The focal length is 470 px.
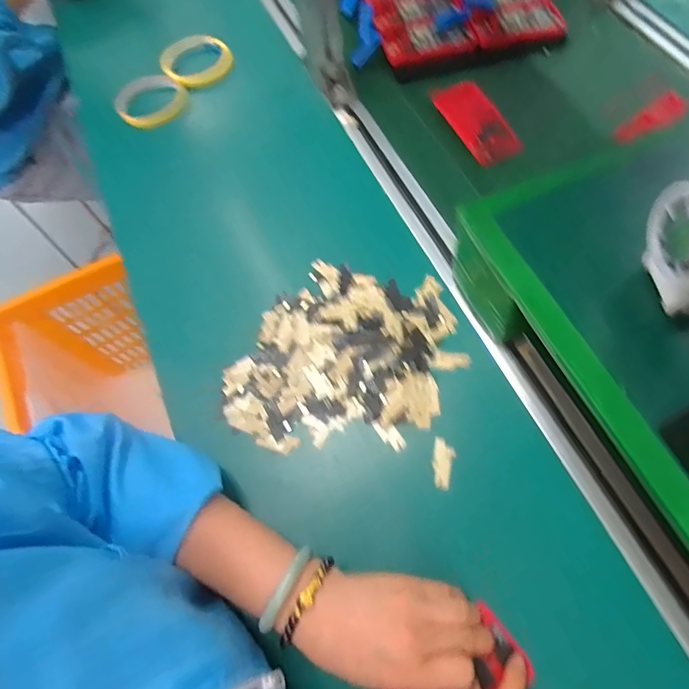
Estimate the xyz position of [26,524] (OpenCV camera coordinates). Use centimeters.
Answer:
(-15.9, 9.1, 25.7)

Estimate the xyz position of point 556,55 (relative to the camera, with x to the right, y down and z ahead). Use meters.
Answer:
(0.293, -0.396, 0.607)

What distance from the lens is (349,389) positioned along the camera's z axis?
44.1cm

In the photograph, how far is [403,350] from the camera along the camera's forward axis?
449 mm

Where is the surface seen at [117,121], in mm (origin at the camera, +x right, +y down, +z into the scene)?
(-462, -463, 1027)

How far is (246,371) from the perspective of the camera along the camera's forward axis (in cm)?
46.2

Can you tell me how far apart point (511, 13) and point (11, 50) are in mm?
757

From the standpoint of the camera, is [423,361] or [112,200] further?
[112,200]

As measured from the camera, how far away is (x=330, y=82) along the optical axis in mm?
605

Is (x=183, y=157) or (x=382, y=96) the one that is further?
(x=183, y=157)

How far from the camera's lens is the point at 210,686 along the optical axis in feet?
0.81

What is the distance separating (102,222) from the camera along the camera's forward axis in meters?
1.12

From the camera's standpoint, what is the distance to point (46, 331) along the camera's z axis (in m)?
1.05

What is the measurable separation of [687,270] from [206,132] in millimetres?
1132

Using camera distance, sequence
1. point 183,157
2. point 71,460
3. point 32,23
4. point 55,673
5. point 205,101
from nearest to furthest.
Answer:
1. point 55,673
2. point 71,460
3. point 32,23
4. point 205,101
5. point 183,157

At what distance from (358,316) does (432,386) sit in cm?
10.5

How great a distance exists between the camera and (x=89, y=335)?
1.11m

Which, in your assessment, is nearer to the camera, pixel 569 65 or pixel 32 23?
pixel 569 65

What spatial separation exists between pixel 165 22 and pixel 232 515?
877 millimetres

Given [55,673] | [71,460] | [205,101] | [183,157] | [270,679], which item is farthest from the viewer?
[183,157]

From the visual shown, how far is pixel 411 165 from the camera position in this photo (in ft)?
2.16

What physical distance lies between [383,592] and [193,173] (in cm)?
120.0

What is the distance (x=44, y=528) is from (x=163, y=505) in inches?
4.07
